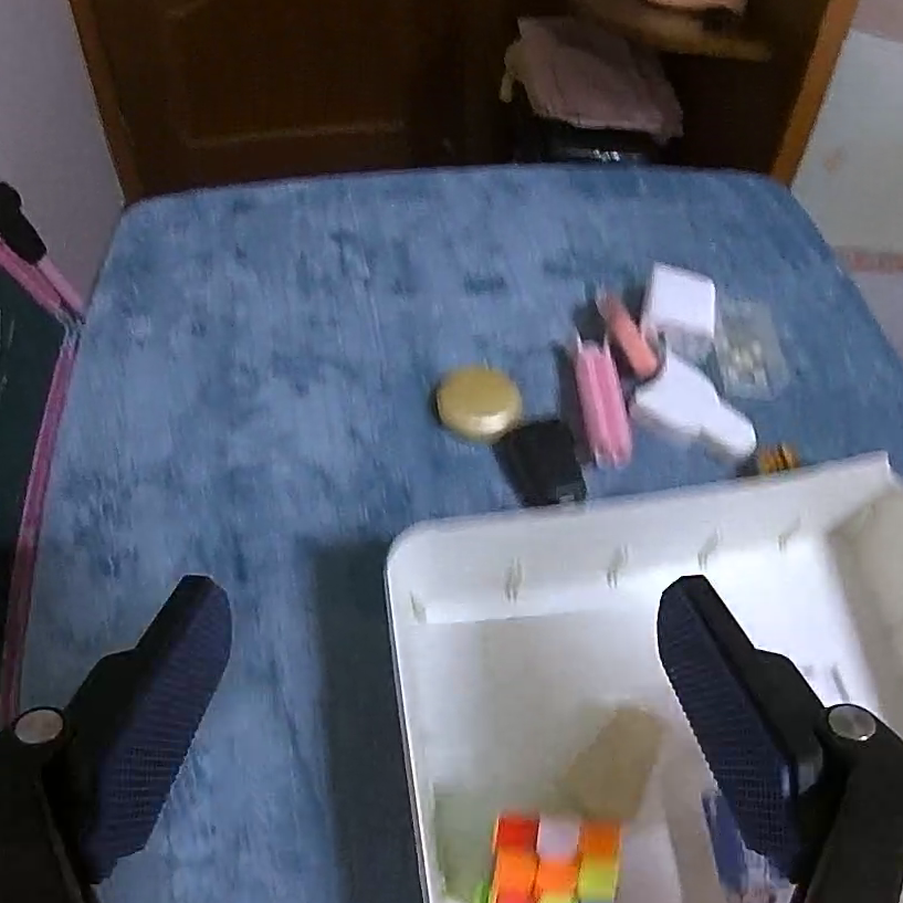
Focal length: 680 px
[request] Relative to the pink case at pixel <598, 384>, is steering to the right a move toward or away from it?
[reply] toward
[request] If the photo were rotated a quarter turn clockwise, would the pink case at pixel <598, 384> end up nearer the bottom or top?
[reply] bottom
